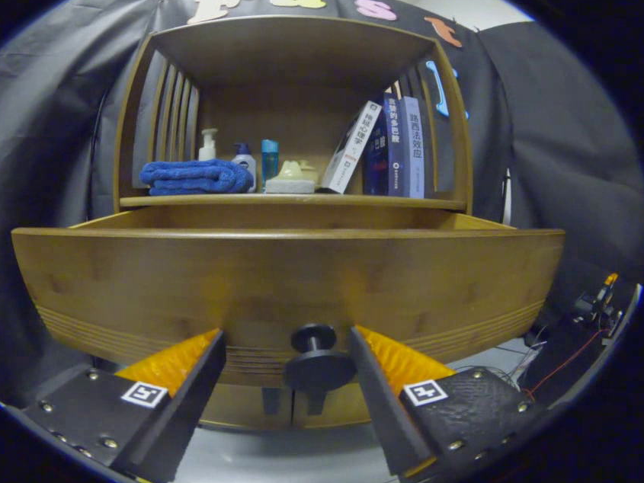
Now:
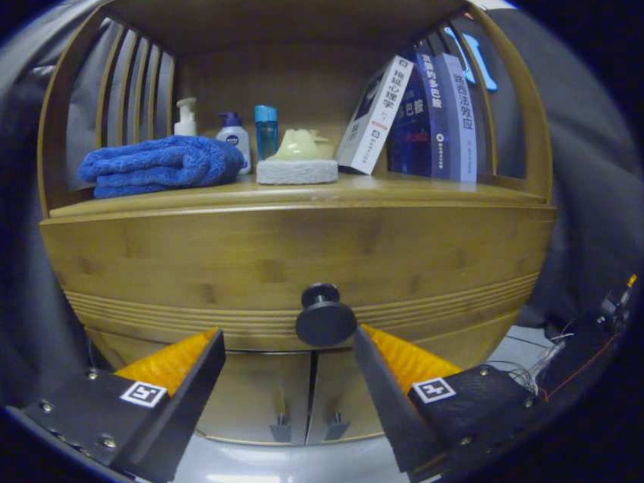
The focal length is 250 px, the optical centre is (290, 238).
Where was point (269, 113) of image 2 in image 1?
[272, 146]
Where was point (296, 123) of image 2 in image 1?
[291, 155]
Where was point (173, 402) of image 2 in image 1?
on the gripper
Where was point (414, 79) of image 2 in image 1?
[381, 119]
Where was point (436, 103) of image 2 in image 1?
[394, 139]
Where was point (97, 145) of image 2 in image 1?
[150, 158]
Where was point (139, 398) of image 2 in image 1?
on the gripper
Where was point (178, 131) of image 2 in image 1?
[202, 154]
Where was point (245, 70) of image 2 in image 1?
[255, 108]
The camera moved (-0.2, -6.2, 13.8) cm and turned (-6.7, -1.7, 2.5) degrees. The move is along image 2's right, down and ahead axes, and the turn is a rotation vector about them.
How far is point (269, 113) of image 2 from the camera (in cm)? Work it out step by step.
In image 1: (272, 146)
Lens distortion: too large to triangulate
Depth: about 37.7 cm
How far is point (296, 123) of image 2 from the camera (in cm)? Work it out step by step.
In image 1: (291, 155)
Lens distortion: too large to triangulate
Depth: about 46.6 cm
